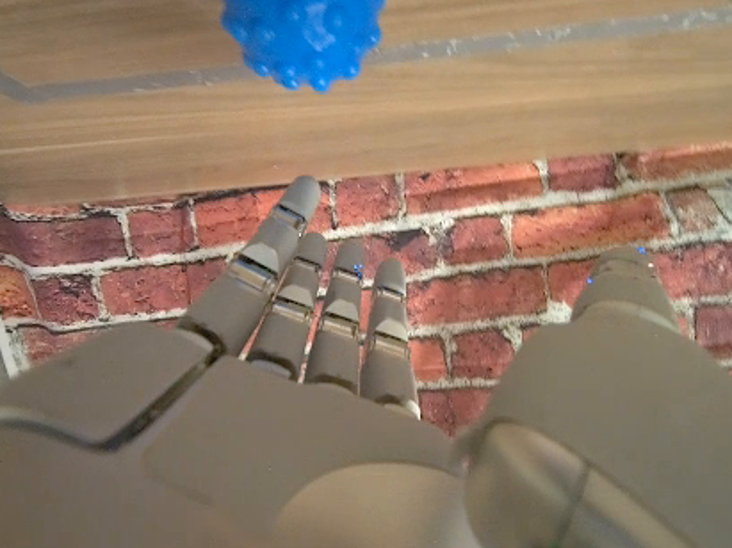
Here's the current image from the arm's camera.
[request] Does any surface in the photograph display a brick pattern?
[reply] Yes, it does.
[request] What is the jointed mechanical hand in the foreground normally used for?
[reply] Grasping and handling objects.
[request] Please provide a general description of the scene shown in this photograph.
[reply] A grey robotic hand with jointed fingers extends into the view from the bottom of the image. Beyond it is a surface with a red brick pattern, and past that a wood-grain surface crossed by a grey strip. A blue, knobbly round object sits at the top edge of the picture.
[request] Find the distance between the ball at (307,20) and point (45,150).
[reply] 13.3in.
[request] Looking at this photo, what's the depth of the ball at (307,20)?
[reply] 5.2in.
[request] Can you tell how far point (474,381) is from the camera?
[reply] 20.0in.
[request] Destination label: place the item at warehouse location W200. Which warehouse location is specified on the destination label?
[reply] The destination label specifies warehouse location W200.
